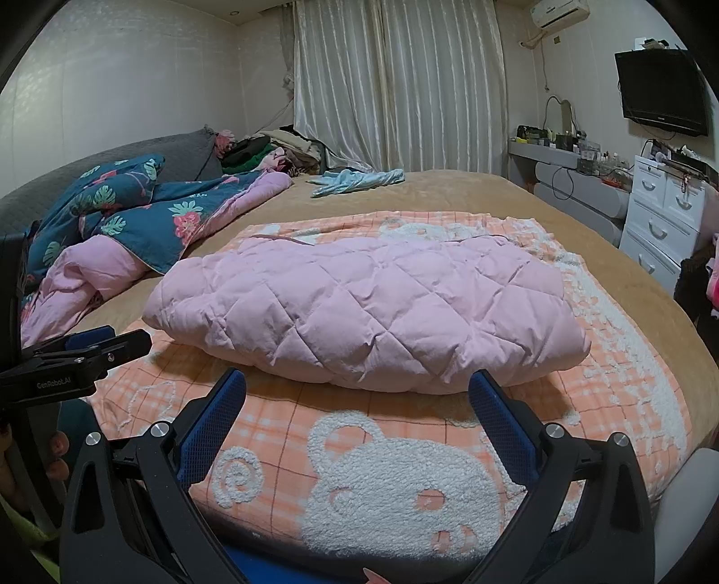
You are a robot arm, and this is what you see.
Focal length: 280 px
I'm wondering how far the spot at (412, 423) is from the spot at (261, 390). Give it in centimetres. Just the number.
18.0
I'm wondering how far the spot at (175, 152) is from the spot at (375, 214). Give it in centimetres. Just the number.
171.7
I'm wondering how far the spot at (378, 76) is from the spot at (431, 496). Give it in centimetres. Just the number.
304.9
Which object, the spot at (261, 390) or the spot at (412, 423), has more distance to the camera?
spot at (261, 390)
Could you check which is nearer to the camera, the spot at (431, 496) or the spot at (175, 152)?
spot at (431, 496)
